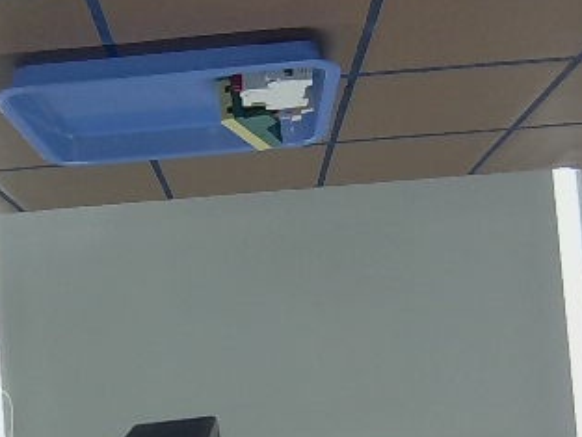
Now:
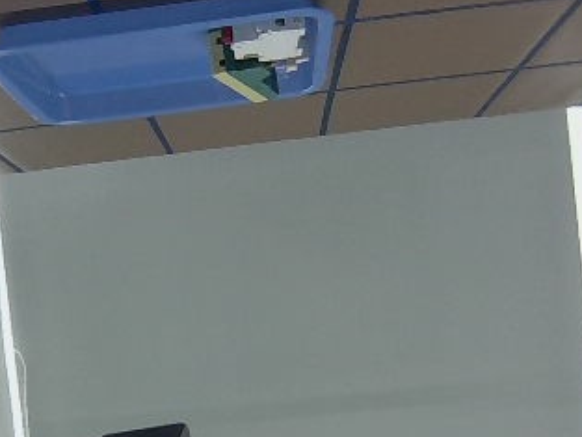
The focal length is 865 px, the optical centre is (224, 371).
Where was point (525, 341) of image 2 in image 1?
[511, 398]
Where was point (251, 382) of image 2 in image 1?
[239, 430]
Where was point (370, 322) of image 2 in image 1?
[359, 374]
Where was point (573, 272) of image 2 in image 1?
[559, 332]
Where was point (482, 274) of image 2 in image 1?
[470, 330]
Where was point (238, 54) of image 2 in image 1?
[246, 102]
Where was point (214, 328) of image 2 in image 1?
[204, 375]
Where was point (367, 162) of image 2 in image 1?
[359, 218]
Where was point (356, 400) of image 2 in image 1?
out of view
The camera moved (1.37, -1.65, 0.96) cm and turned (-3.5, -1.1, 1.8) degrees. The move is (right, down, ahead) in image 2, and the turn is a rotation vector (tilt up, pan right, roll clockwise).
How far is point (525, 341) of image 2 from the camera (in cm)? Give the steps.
In image 1: (511, 398)
Lens distortion: small
Without the rotation = (511, 398) rotated by (3.5, 1.1, -1.8) degrees = (530, 336)
Shift in x = 530 - 525 = 5 px, too small to triangulate
Depth by eye ≈ 233.8 cm
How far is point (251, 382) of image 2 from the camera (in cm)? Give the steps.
In image 1: (239, 430)
Lens distortion: small
Without the rotation = (239, 430) rotated by (3.5, 1.1, -1.8) degrees = (257, 376)
Shift in x = 257 - 251 = 6 px, too small to triangulate
Depth by eye ≈ 239.9 cm
